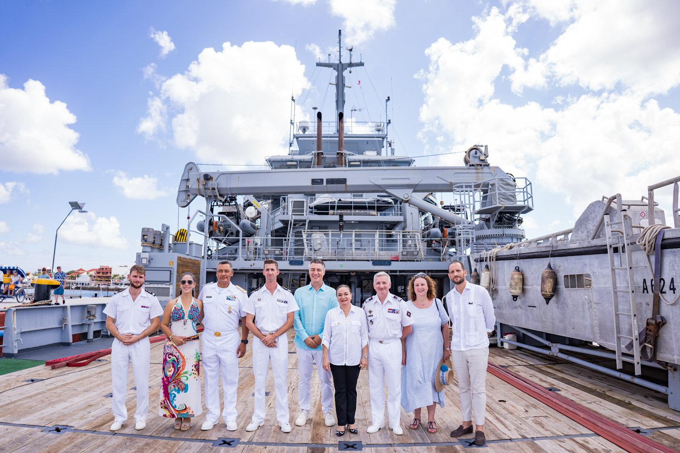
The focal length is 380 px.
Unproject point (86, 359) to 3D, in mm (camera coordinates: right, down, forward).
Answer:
(-4716, 2478, 7098)

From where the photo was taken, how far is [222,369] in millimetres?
3889

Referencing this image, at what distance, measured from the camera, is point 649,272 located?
4707 mm

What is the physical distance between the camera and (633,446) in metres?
3.46

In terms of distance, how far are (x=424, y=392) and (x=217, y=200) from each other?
37.9 ft

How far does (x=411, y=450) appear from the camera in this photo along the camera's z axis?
3.43m

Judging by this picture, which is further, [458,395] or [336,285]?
[336,285]

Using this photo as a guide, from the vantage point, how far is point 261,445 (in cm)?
352

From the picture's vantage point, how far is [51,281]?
10.5 metres

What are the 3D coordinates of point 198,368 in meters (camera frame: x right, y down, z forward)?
(-1.44, 1.45, 3.89)

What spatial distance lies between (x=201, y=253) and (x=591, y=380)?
14.0 meters

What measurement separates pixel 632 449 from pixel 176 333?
14.5ft

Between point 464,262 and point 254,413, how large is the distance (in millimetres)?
9401

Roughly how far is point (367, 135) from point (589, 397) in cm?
2163

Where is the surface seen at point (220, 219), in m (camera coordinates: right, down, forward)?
(-6.24, -0.39, 19.83)

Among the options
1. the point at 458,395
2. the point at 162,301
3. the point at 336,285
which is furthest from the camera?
the point at 336,285

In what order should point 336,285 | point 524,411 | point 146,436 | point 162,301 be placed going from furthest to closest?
point 336,285, point 162,301, point 524,411, point 146,436

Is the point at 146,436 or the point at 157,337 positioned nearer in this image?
the point at 146,436

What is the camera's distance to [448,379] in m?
3.77

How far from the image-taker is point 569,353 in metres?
7.98

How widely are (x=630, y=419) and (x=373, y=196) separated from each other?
16.6 meters

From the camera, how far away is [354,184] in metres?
12.5

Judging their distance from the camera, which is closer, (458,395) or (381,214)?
(458,395)
